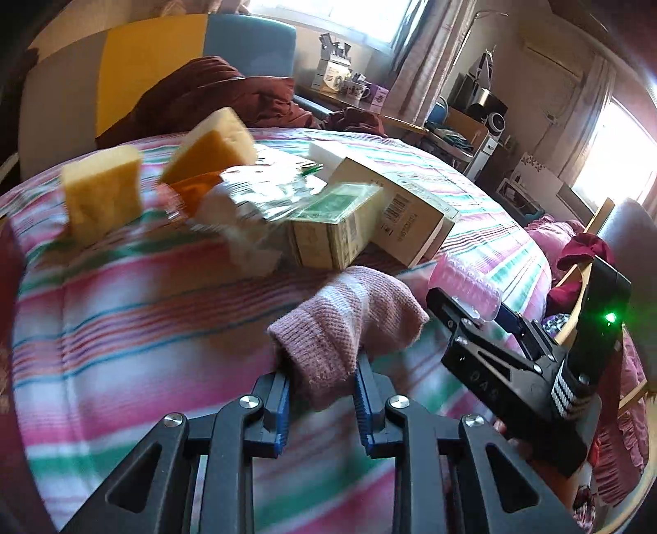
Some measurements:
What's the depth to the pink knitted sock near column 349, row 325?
Around 10.1cm.
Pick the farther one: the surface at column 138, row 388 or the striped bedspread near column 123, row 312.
The striped bedspread near column 123, row 312, by depth.
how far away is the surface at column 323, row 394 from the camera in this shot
9.9cm.
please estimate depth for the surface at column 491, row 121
Maybe 149.4cm.
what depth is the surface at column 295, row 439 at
Somewhere near 10.0cm.
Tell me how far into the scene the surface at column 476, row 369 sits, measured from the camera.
I'd estimate 11.2cm.
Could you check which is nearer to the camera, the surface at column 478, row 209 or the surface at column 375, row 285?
It's the surface at column 375, row 285.
